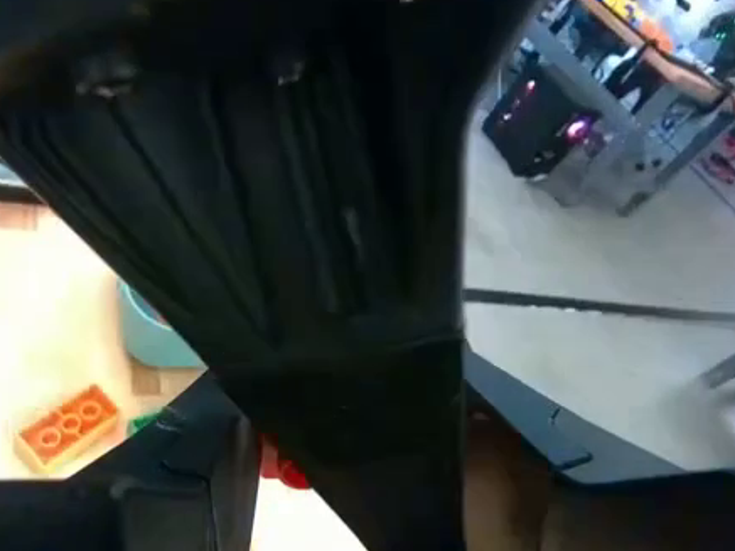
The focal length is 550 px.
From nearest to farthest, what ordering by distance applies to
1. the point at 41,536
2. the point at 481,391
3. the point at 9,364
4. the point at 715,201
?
1. the point at 41,536
2. the point at 481,391
3. the point at 9,364
4. the point at 715,201

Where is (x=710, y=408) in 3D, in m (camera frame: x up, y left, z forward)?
(-0.571, -1.458, 2.520)

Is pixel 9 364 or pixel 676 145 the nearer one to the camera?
pixel 9 364

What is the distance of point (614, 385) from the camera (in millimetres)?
2297

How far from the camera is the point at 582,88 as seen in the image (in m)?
3.16

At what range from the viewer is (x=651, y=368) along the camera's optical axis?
251.8 cm

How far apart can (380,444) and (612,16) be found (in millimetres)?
3583

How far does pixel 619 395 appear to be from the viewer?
227.0 cm

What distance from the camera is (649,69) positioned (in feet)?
9.96

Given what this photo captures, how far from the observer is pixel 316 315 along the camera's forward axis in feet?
0.20

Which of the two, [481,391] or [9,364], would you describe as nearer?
[481,391]

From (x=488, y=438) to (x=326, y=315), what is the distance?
1.33 inches

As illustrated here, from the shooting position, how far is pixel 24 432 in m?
0.34

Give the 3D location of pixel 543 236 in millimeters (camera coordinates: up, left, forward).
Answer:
(196, -876, 2882)

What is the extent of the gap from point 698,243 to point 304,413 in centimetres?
436.3

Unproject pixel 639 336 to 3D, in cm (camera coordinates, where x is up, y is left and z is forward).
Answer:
(-27.8, -123.6, 266.4)

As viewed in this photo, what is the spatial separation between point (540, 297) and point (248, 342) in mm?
2532

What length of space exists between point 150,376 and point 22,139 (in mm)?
424

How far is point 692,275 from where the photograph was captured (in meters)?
3.43

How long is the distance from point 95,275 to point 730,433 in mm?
2726

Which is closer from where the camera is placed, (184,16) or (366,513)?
(184,16)

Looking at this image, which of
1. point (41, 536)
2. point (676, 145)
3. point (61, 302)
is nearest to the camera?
point (41, 536)

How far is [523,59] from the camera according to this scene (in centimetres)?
334.2
